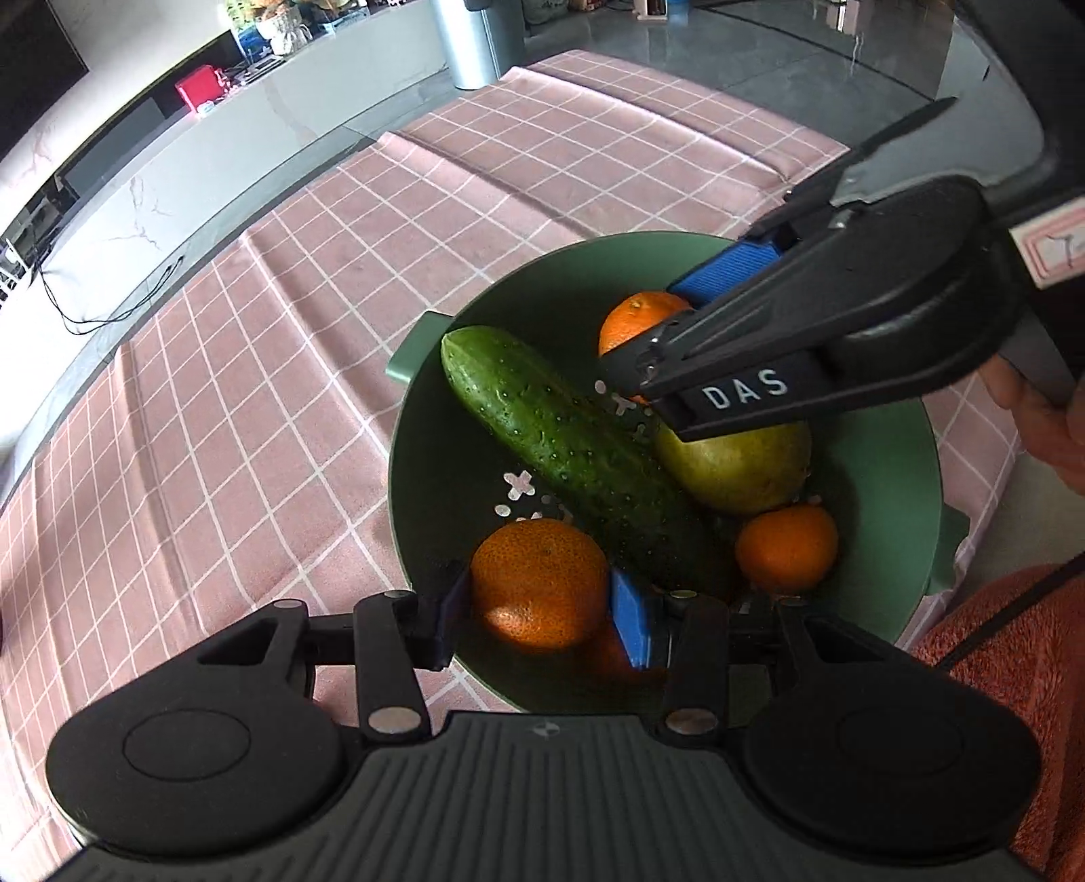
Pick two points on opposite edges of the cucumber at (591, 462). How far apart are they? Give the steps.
Physical size ≈ 3.5 cm
Edges: (558, 494), (625, 431)
Size in the image = √((625 - 558)² + (494 - 431)²) = 92 px
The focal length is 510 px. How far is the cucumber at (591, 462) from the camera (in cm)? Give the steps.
Depth = focal length × physical size / size in the image = 510 × 3.5 / 92 = 19.4 cm
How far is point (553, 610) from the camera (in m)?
0.132
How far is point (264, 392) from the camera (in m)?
0.305
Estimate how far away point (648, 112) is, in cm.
38.0
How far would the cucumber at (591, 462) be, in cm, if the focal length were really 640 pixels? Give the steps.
Depth = focal length × physical size / size in the image = 640 × 3.5 / 92 = 24.3 cm
